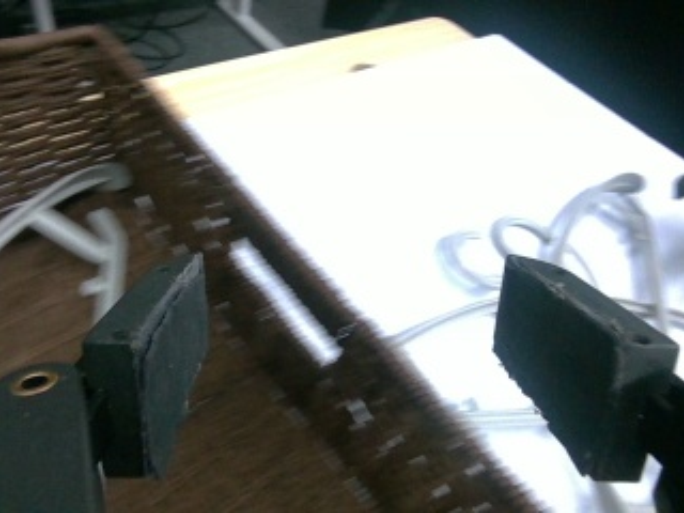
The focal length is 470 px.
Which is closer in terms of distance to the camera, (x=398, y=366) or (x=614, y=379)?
(x=614, y=379)

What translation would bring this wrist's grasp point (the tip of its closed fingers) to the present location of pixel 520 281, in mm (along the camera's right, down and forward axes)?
(33, -3, -18)

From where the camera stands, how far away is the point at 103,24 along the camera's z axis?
1.64m

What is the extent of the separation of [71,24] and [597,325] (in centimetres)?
200.1

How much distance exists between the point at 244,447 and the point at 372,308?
138 millimetres

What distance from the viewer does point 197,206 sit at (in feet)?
0.83

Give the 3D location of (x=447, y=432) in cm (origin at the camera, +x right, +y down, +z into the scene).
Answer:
(3.9, 6.5, 17.4)

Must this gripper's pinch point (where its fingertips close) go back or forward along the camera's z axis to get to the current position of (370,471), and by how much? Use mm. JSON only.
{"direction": "forward", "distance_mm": 121}

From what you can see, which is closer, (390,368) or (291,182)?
(390,368)

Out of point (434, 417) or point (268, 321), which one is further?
point (268, 321)

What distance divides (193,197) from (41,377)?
19.7 cm

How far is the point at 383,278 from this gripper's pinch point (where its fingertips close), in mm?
253

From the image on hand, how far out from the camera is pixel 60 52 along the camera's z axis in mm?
250

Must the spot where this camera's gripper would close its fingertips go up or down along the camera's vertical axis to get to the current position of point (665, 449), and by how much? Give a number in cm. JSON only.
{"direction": "down", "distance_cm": 2.0}

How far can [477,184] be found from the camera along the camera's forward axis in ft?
1.53

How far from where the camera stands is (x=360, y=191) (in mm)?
419

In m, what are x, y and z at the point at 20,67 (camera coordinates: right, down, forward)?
(-0.175, -0.103, 0.240)

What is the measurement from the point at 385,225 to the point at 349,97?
0.18m

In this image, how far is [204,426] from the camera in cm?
25.4

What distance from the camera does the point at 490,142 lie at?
1.703ft

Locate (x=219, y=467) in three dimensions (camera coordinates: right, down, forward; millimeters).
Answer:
(-66, 113, 244)

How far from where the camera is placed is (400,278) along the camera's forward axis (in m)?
0.37

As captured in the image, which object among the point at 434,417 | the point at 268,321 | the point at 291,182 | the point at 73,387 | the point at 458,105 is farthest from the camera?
the point at 458,105

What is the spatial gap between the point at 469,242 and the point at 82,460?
39.0cm

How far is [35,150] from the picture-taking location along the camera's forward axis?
0.28m

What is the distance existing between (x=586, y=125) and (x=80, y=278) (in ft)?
1.94

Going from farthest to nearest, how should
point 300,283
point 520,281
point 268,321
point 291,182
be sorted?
point 291,182 → point 268,321 → point 300,283 → point 520,281
